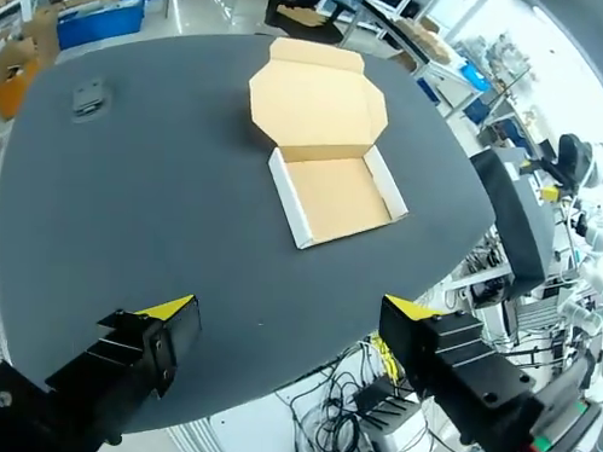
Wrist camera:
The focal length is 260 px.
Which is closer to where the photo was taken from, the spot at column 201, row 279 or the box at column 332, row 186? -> the spot at column 201, row 279
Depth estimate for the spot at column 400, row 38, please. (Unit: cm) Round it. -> Around 118 centimeters.
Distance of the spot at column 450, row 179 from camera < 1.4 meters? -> yep
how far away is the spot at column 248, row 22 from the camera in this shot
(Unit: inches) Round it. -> Roughly 71 inches.
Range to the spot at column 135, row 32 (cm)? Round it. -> I'd say 128 centimeters.
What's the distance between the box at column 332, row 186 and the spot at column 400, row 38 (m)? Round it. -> About 1.47 meters apart.
